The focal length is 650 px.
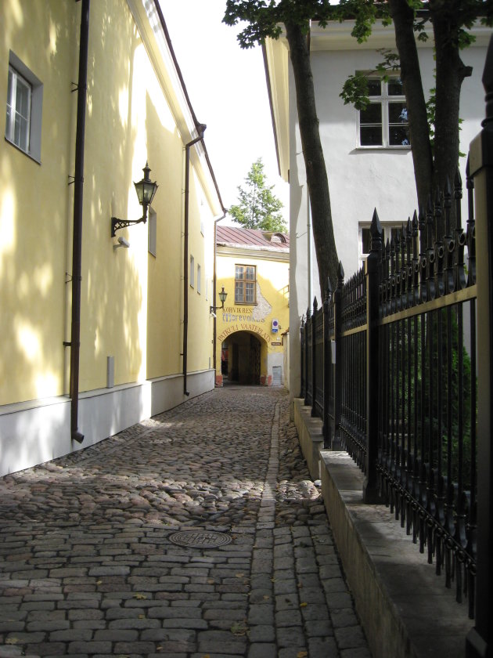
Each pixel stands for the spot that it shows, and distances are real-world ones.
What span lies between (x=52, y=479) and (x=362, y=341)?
3.75 metres

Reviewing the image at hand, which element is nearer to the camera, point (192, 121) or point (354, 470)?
point (354, 470)

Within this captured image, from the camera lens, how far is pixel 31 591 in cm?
335

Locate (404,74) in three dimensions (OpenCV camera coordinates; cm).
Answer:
(179, -287, 734)

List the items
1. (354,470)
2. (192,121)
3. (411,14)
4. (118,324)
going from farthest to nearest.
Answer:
(192,121) > (118,324) > (411,14) > (354,470)

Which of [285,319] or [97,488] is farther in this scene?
[285,319]

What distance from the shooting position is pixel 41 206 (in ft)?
23.9

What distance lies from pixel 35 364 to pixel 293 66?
234 inches

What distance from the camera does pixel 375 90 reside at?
48.0ft

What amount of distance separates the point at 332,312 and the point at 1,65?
3938mm

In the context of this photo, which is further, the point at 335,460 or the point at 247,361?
the point at 247,361

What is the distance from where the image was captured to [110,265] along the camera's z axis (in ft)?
33.0

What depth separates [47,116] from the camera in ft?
24.5

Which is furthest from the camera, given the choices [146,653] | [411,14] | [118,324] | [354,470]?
[118,324]

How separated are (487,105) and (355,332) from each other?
2790 millimetres

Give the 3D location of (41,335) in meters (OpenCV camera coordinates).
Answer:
(-2.31, 0.07, 7.29)

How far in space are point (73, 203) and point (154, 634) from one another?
20.7ft

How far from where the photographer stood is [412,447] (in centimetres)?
309

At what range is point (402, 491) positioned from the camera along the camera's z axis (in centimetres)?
288

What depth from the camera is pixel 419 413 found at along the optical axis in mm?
2730

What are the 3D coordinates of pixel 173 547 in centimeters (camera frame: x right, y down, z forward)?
(-48, 142, 423)

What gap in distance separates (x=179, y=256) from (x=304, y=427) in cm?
1013

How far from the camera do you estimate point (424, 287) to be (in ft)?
8.44
